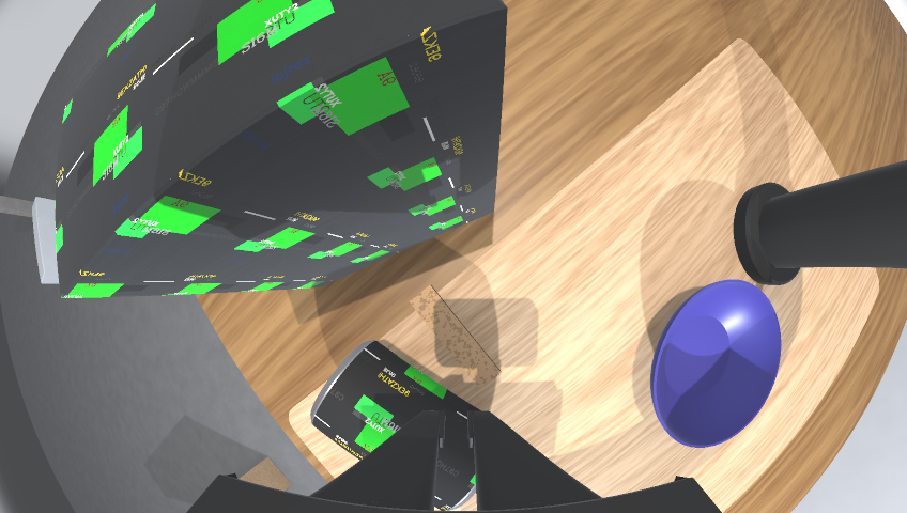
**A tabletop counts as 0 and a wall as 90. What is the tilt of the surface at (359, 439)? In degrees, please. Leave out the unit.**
10

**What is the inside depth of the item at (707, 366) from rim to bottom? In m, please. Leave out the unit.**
0.038

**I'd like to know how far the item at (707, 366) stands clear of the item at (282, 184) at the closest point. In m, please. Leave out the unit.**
0.141

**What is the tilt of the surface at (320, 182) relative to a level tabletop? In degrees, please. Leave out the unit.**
90

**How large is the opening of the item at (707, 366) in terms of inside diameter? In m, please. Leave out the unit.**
0.122

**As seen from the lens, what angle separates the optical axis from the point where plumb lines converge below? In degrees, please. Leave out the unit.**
6

